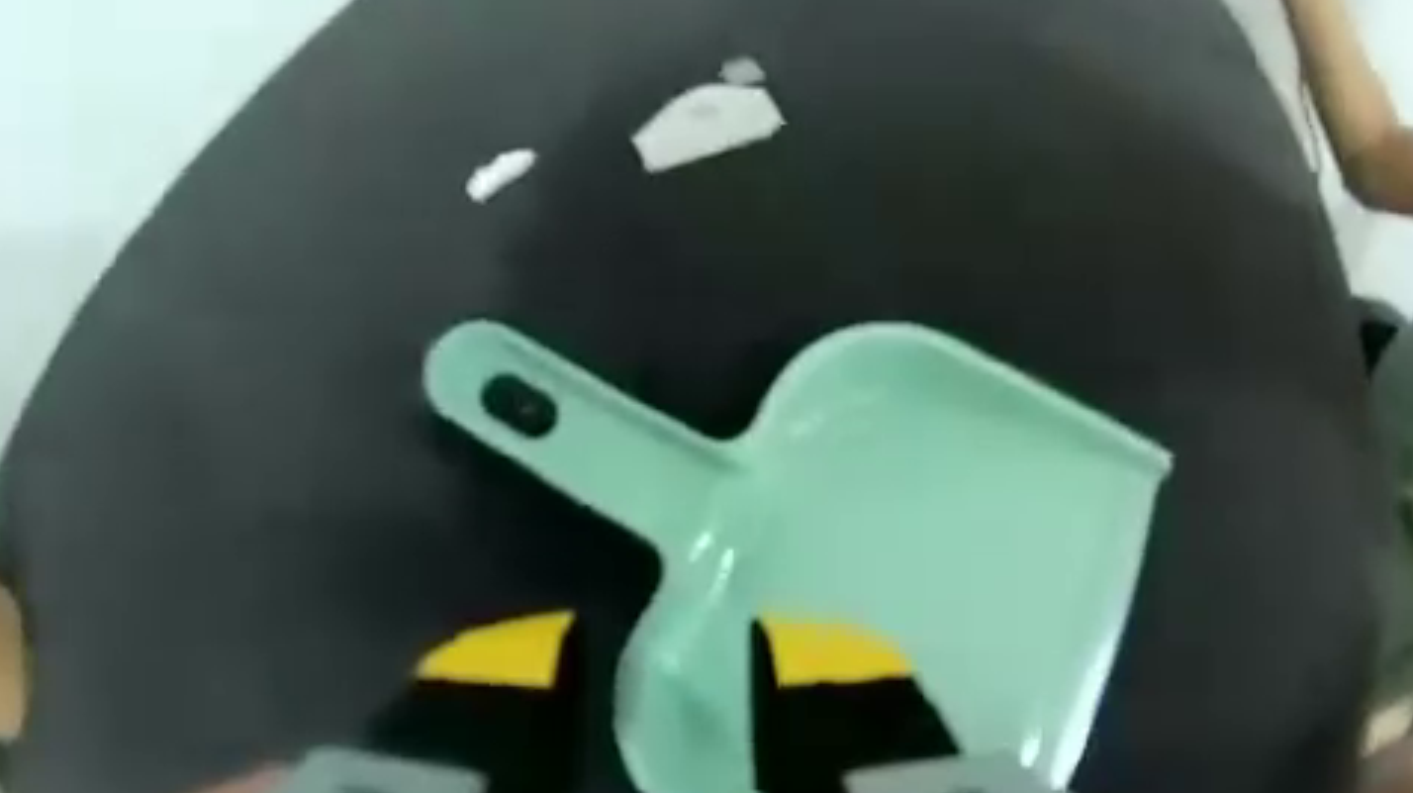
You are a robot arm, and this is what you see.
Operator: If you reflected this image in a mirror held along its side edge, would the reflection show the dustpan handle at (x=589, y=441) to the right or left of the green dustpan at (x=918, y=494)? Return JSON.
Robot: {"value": "right"}
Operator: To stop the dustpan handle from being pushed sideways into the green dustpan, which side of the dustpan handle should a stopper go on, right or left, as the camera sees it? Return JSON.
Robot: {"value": "right"}
